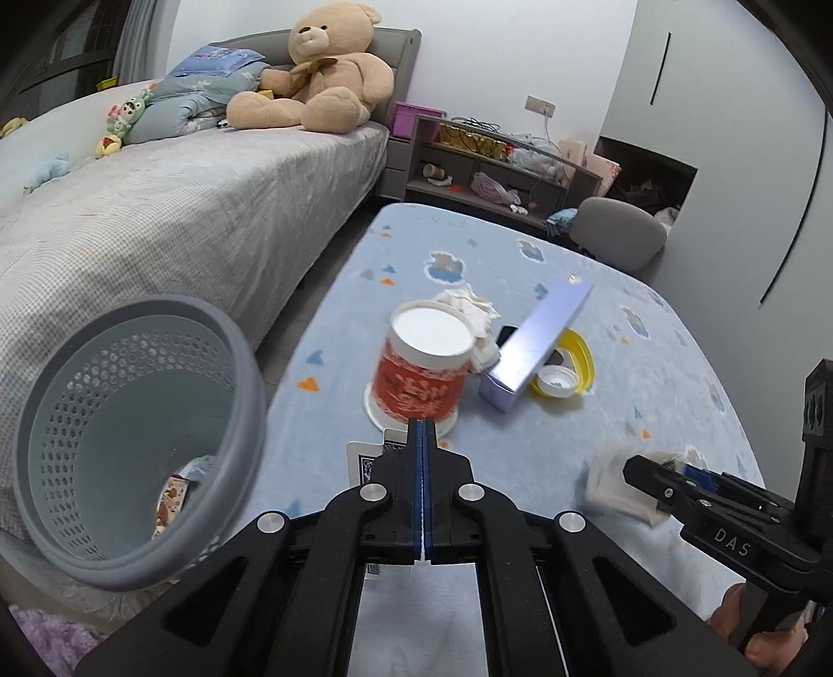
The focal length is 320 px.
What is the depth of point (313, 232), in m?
0.850
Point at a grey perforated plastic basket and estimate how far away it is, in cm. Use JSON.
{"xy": [157, 386], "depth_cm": 27.8}
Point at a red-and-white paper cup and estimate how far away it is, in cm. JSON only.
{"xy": [429, 344], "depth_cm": 18.4}
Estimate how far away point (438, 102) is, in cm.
140.3
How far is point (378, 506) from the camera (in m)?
0.074
